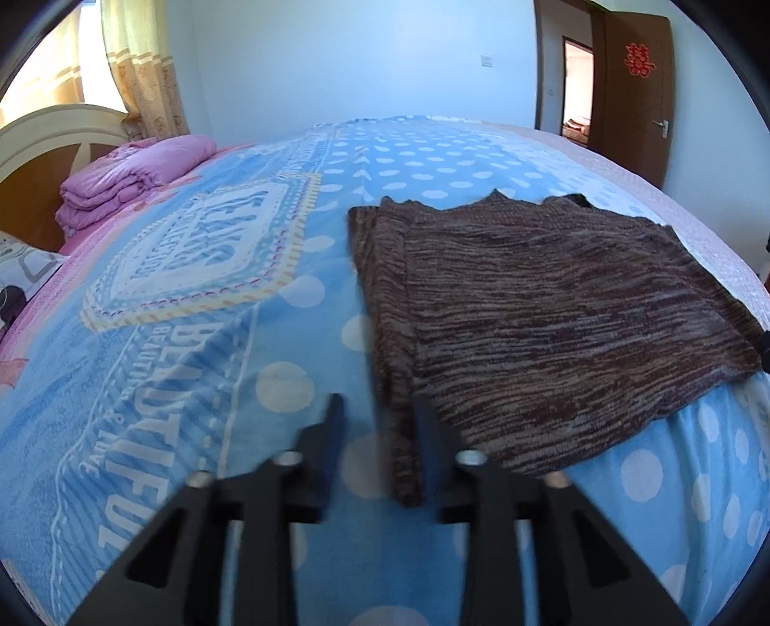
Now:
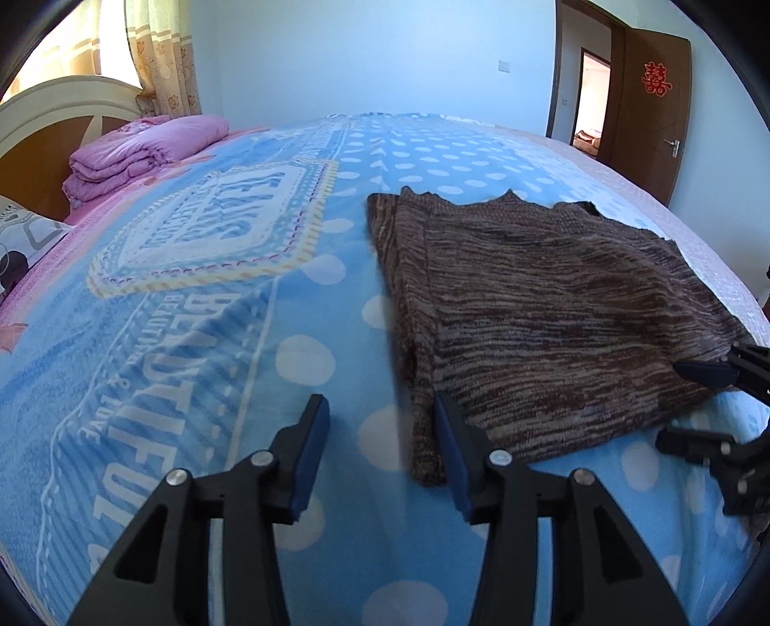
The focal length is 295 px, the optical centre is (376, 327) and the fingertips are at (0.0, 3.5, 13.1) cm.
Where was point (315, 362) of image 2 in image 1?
[295, 389]
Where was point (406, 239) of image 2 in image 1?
[385, 253]
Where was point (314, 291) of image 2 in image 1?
[294, 315]
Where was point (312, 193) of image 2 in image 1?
[294, 211]
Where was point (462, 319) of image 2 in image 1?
[443, 335]
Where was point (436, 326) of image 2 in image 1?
[414, 346]
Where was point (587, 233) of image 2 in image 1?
[577, 228]
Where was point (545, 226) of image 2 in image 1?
[532, 224]
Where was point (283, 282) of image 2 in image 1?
[263, 308]
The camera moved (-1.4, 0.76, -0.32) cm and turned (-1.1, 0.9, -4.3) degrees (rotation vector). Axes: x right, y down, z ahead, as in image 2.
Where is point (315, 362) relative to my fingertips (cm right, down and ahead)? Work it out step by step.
Match in image 1: (295, 389)
Lens distortion: too large to triangulate
Depth by eye ≈ 13.7 cm
Right of the camera = (x − centre x) × depth ÷ focal length = (315 − 376) × 13.7 ÷ 295 = -2.8 cm
Down from the camera = (y − centre y) × depth ÷ focal length = (362 − 327) × 13.7 ÷ 295 = 1.6 cm
From the fingertips = (right, down, depth) − fingertips = (-2.8, 1.6, 13.7) − (0.0, 3.5, 13.1) = (-2.8, -1.9, 0.6) cm
Is that point where the fingertips would close? maybe
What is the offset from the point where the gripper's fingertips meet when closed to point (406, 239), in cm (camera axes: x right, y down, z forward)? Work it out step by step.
Match in image 1: (385, 253)
Lens distortion: small
Corrected for the turn = (385, 253) rotated by (1.1, -0.9, 4.3) degrees = (386, 248)
Disparity in x = 386 − 406 = -20 px
Pixels from centre = 386 − 376 = 10 px
Depth = (focal length × move right − pixels from centre × move ahead) ÷ disparity = (295 × (-1.4) − 10 × (-0.32)) ÷ (-20) = (-413 − (-3.2)) ÷ (-20) = -409.8 ÷ (-20) = 20.5 cm
Right of the camera ≈ 2.2 cm
Down from the camera ≈ -6.4 cm
From the fingertips = (right, down, depth) − fingertips = (2.2, -6.4, 20.5) − (0.0, 3.5, 13.1) = (2.2, -9.9, 7.4) cm
Is that point where the fingertips would close? no
